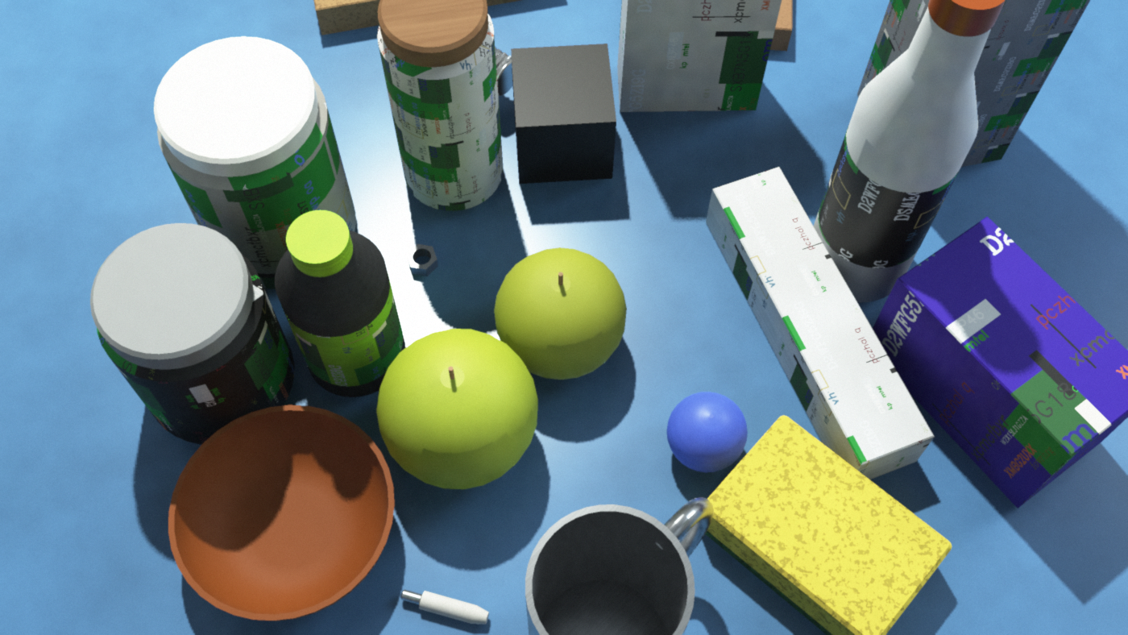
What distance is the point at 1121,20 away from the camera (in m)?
0.807

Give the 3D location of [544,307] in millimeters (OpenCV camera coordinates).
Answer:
(-10, -5, 630)

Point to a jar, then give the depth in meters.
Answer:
(443, 98), 0.632 meters

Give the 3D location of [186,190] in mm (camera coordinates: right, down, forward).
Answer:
(-197, -66, 631)

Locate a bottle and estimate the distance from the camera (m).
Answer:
(905, 148), 0.579 m

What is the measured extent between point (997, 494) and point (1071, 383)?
0.279 feet

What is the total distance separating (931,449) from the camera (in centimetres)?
66.3

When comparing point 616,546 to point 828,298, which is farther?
point 828,298

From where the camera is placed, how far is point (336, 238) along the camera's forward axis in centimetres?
57.8

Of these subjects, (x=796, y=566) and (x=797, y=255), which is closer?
(x=796, y=566)

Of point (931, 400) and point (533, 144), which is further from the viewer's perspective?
point (533, 144)

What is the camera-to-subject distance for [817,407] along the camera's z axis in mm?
653

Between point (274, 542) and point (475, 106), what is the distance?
255mm

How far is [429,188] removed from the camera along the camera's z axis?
0.709 m

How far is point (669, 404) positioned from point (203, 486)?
10.02 inches

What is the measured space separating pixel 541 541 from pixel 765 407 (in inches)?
7.97

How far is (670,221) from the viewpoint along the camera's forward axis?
732 mm

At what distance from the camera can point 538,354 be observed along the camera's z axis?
2.090 feet

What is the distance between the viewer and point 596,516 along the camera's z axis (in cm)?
53.3
